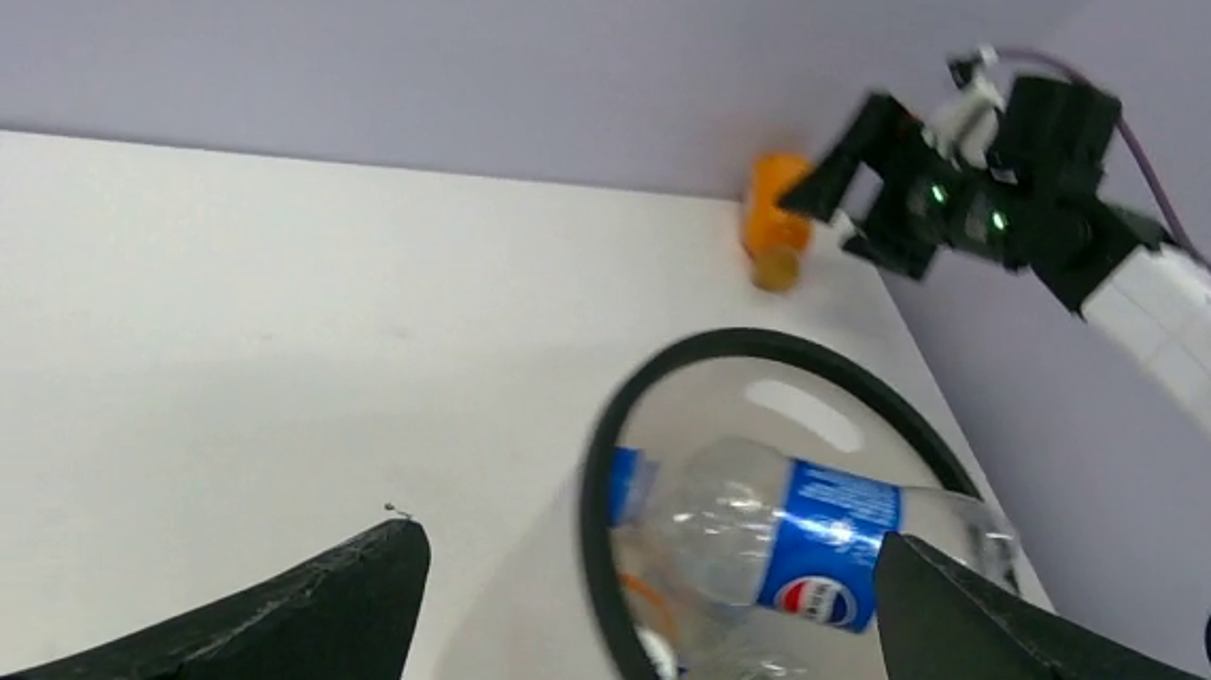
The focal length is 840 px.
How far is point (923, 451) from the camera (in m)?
0.365
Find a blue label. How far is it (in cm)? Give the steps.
Location: (838, 515)
Edges: (810, 618), (852, 475)
Apparent size = sqrt((852 - 810)^2 + (618 - 475)^2) = 149 px
Actual size: about 5.2 cm
Distance = focal length * actual size / apparent size = 840 * 5.2 / 149 = 29.3 cm
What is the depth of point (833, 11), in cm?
64.1
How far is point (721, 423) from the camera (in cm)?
35.0
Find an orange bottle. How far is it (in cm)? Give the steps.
Location: (776, 234)
Edges: (776, 154), (776, 292)
Apparent size = 292 - 154 = 138 px
Actual size: about 12.8 cm
Distance = focal length * actual size / apparent size = 840 * 12.8 / 138 = 77.9 cm
